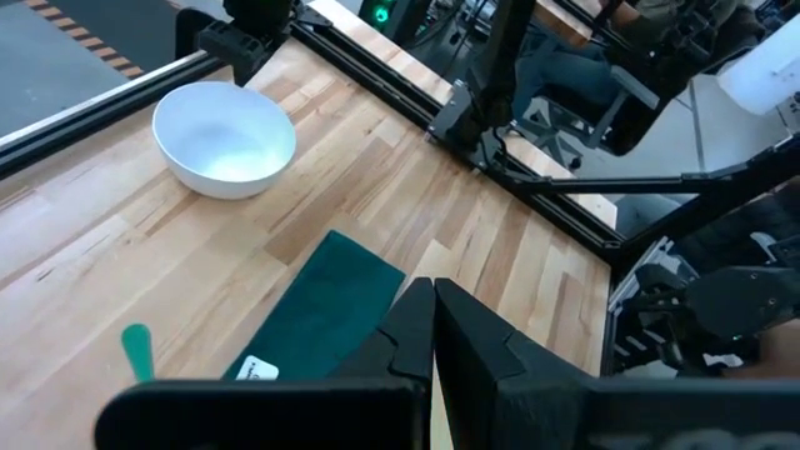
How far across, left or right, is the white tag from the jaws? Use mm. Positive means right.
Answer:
-155
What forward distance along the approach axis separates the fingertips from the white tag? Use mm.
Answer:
228
